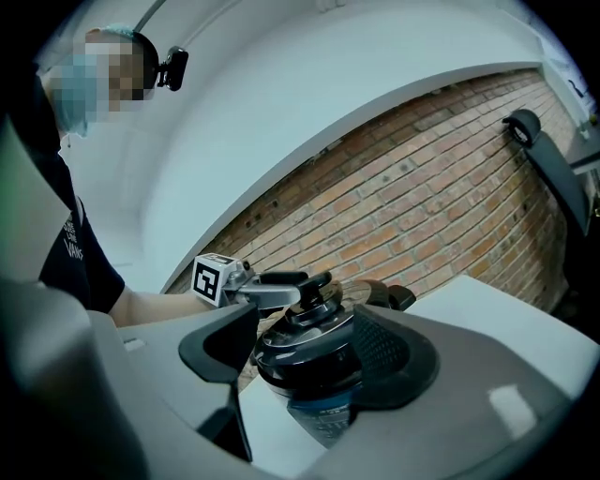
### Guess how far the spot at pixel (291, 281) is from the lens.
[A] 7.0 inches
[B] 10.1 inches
[B] 10.1 inches

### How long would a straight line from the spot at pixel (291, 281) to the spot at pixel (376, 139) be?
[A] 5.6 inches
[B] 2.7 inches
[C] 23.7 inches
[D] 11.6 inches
[C] 23.7 inches

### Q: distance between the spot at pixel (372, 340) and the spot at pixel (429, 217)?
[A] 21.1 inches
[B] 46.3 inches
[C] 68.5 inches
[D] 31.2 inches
[A] 21.1 inches

